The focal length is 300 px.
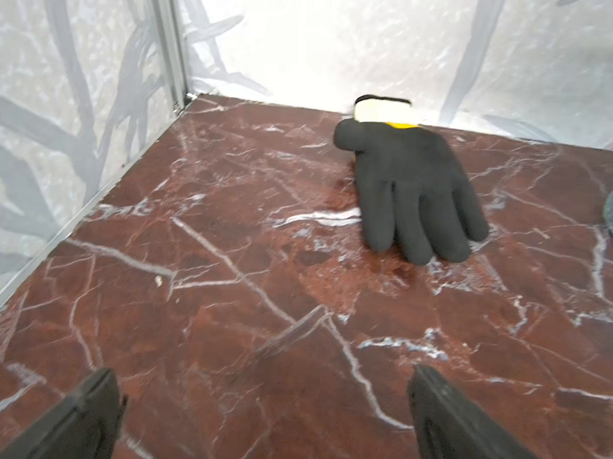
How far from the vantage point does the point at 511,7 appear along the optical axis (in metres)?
0.34

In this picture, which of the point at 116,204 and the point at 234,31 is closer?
the point at 116,204

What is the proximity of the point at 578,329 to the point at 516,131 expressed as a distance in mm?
285

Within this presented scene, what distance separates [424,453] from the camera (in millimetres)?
94

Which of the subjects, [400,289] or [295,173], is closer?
[400,289]

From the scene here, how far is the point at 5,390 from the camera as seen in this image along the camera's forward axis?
0.15m

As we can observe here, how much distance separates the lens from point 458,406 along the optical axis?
0.08 m

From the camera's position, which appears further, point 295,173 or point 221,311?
point 295,173

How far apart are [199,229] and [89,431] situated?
186mm

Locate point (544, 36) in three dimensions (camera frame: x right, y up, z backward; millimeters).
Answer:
(258, 200, -358)

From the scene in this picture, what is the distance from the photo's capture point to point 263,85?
17.00 inches

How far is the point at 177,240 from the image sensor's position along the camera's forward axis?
239mm

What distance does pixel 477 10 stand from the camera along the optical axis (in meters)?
0.35

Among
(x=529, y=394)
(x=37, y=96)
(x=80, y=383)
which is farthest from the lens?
(x=37, y=96)

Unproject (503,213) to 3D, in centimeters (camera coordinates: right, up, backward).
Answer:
(17.9, 1.5, -30.2)

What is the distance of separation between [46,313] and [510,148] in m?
0.48

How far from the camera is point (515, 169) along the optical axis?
0.35 metres

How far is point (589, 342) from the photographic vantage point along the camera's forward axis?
0.23m

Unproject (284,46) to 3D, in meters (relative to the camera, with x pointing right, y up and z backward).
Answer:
(-0.031, 0.235, -0.394)

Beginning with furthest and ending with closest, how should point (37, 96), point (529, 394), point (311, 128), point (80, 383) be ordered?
point (311, 128), point (37, 96), point (529, 394), point (80, 383)

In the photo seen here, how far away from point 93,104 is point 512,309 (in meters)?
0.43

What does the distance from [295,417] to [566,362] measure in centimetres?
17.5

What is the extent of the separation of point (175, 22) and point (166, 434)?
1.488 feet
